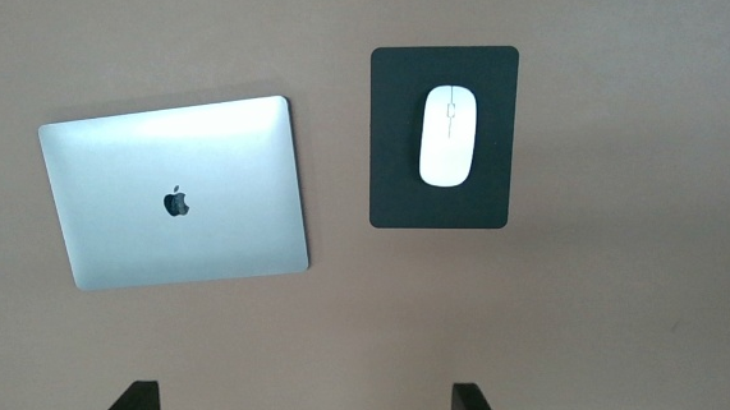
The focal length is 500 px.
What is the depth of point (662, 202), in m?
0.578
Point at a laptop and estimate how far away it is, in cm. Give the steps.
Pixel: (183, 193)
Edges: (58, 212), (297, 182)
Apparent span = √((297 − 58)² + (212 − 182)²) = 241 px
Physical span ≈ 30.4 cm
Depth = focal length × physical span / apparent span = 500 × 30.4 / 241 = 63.1 cm
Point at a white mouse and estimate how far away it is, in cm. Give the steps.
Pixel: (450, 114)
Edges: (442, 187), (454, 85)
Apparent span = √((454 − 442)² + (187 − 85)²) = 103 px
Physical span ≈ 11.4 cm
Depth = focal length × physical span / apparent span = 500 × 11.4 / 103 = 55.3 cm
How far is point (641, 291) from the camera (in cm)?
60.3
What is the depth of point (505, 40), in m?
0.547
